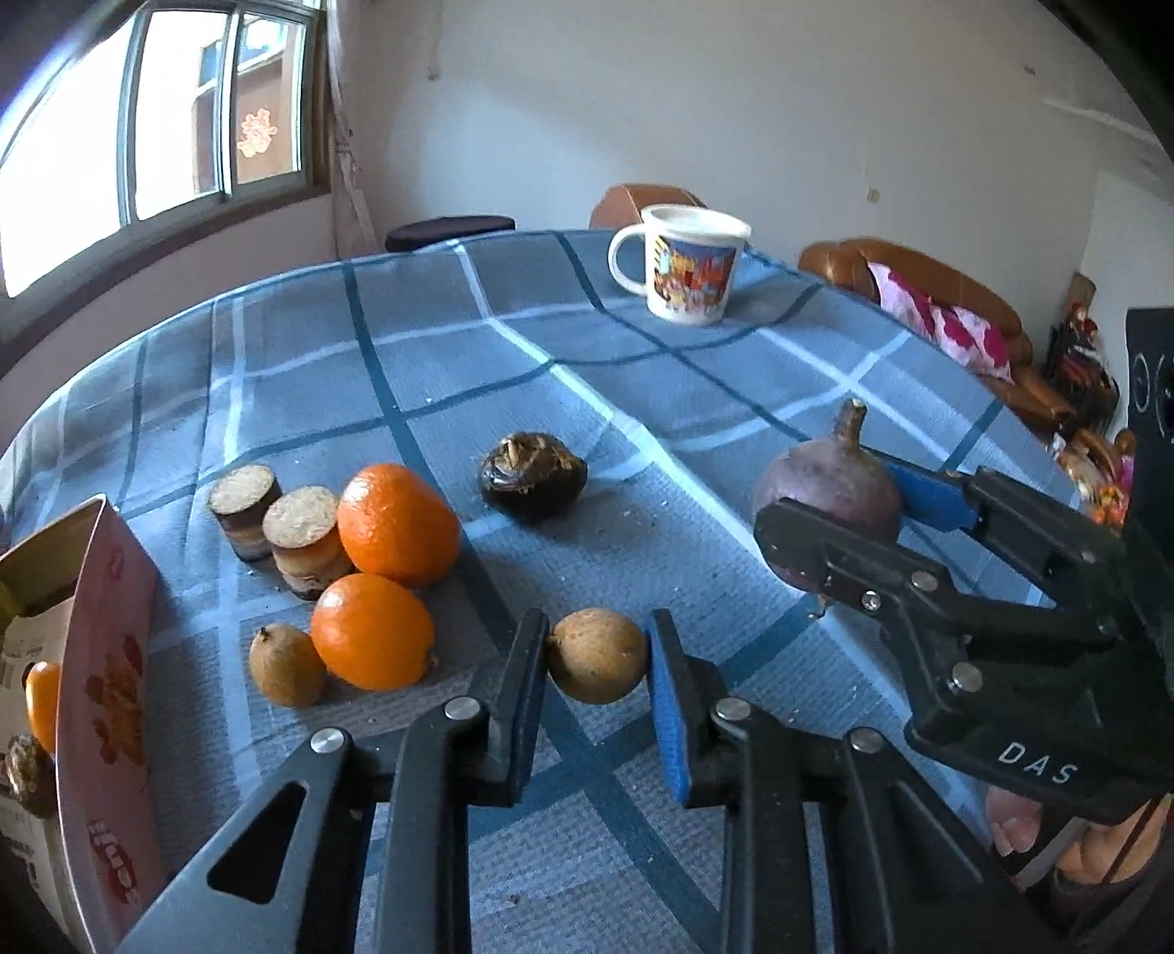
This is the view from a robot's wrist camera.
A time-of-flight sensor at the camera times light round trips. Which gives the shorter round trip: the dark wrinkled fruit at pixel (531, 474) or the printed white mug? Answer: the dark wrinkled fruit
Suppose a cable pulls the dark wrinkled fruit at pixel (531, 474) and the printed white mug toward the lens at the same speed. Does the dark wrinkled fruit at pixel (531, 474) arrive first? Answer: yes
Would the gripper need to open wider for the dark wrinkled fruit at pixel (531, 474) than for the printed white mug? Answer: no
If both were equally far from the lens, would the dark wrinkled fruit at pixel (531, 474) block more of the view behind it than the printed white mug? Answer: no
